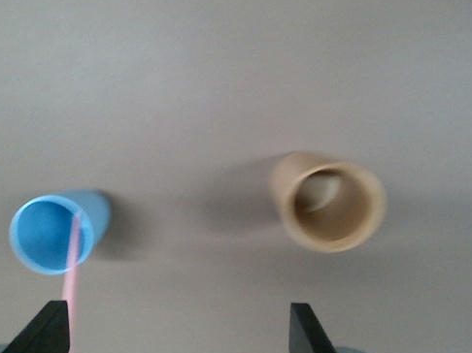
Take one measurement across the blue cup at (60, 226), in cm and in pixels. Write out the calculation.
Actual span ≈ 8.4 cm
Opposite edges: (60, 192), (60, 272)
Span in the image = 272 - 192 = 80 px
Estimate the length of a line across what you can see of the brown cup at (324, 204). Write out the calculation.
Actual span ≈ 8.2 cm
Opposite edges: (312, 249), (337, 160)
Span in the image = √((337 - 312)² + (249 - 160)²) = 92 px
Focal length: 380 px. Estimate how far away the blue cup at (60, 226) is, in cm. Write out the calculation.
Distance from the camera = focal length × actual span / span in the image = 380 × 8.4 / 80 = 39.9 cm
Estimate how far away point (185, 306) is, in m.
0.48
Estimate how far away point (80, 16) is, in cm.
43.0
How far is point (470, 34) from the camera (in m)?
0.41
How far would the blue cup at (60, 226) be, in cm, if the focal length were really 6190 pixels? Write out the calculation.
Distance from the camera = focal length × actual span / span in the image = 6190 × 8.4 / 80 = 650.0 cm
